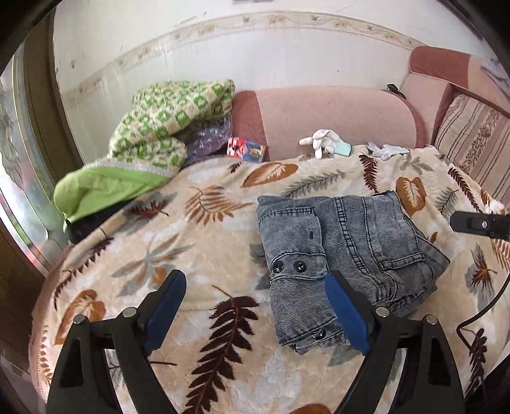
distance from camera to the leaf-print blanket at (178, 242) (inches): 13.2
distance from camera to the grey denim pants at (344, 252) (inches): 8.8
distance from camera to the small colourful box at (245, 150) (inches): 22.3
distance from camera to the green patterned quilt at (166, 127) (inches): 18.6
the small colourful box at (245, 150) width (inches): 2.4
